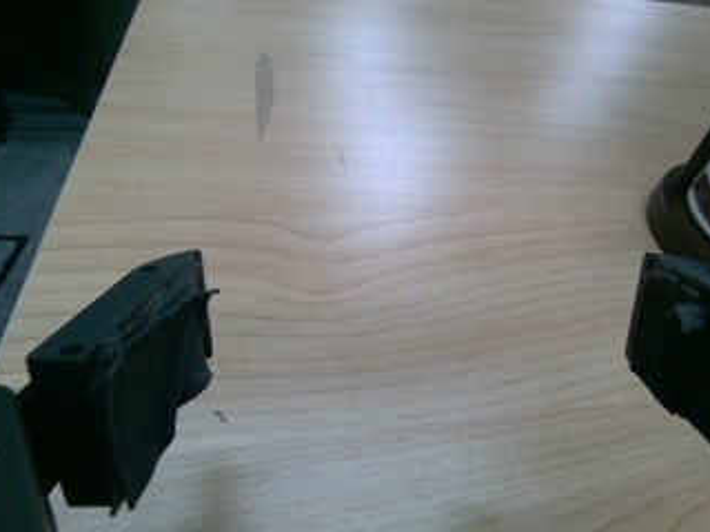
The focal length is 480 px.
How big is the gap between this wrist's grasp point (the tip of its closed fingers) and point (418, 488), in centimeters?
4.8

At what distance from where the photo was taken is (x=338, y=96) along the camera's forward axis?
25.5 centimetres

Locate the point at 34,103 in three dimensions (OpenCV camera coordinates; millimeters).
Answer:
(-878, -448, 1341)

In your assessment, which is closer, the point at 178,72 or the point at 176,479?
the point at 176,479

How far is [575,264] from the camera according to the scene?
0.602ft

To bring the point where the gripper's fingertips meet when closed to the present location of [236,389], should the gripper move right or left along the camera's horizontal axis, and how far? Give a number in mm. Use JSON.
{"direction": "left", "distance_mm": 45}

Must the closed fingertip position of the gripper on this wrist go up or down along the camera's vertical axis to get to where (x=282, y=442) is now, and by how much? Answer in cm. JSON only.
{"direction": "down", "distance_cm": 3.7}

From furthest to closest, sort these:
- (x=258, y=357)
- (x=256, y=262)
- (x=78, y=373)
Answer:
1. (x=256, y=262)
2. (x=258, y=357)
3. (x=78, y=373)

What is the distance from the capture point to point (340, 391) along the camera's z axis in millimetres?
135

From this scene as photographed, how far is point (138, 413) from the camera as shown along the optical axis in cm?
7.1

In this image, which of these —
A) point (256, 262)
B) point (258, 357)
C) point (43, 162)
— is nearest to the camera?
point (258, 357)

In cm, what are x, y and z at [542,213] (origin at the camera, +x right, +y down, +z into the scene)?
(8.0, -2.2, 20.4)

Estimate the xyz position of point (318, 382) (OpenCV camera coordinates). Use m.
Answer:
(-0.010, 0.033, 0.136)

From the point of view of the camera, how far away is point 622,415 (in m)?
0.139

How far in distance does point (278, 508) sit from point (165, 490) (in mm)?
26

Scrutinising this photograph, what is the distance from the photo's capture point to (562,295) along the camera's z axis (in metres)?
0.170

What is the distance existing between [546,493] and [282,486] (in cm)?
6.6

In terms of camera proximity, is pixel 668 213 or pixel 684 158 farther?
pixel 684 158

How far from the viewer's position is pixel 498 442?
12.9 cm

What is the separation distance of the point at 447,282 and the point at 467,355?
1.19 inches

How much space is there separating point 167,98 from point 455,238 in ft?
0.504

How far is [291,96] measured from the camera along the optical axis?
0.249 m

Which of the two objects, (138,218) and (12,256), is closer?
(138,218)

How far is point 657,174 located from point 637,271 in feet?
0.282

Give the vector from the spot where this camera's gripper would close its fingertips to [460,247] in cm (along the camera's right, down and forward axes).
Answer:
(2.7, -1.5, 6.9)

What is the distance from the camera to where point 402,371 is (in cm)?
14.1

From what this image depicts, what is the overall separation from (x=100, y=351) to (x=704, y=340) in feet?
0.304
